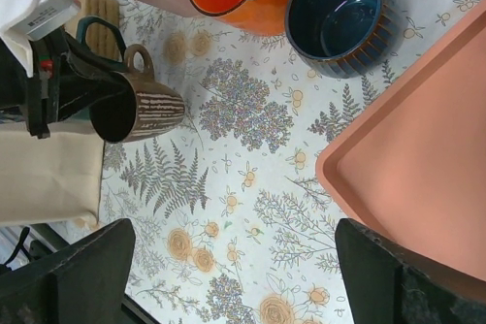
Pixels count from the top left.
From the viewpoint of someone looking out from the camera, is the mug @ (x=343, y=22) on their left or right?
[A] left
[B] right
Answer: B
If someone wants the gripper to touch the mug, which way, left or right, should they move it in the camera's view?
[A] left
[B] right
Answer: B
